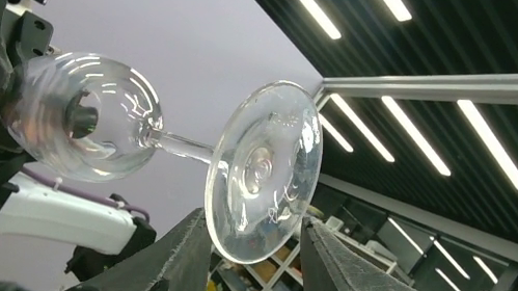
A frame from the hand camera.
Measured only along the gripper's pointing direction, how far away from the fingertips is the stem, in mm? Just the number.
48
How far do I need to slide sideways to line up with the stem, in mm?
39 left
